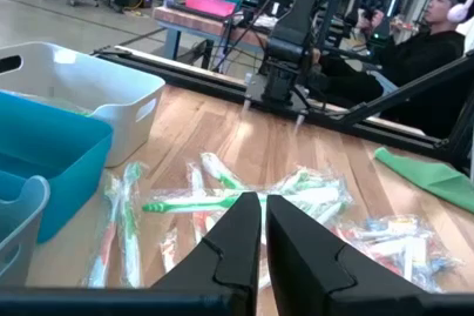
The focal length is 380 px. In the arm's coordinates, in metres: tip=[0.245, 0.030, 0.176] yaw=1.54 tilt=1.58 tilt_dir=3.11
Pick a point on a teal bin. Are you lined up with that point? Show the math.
Teal bin: pixel (20, 138)
Where the gripper would land if lowered vertically: below the image
Error right in the image ≈ -0.214 m
Error up in the image ≈ 0.297 m
Image right, in the arm's axes = (cos(yaw), sin(yaw)) = (cos(1.54), sin(1.54)) = (0.031, 1.000)
Image up, in the arm's axes = (-sin(yaw), cos(yaw)) = (-1.000, 0.031)
Move = error right × image right + error up × image up = -0.214 × (0.031, 1.000) + 0.297 × (-1.000, 0.031) = (-0.304, -0.205) m
Target = tip + move = (0.245, 0.030) + (-0.304, -0.205) = (-0.059, -0.175) m
Length of the move = √((-0.304)² + (-0.205)²) = 0.367 m
Lined up (within 0.02 m)? 0.367 ≥ 0.02, so no
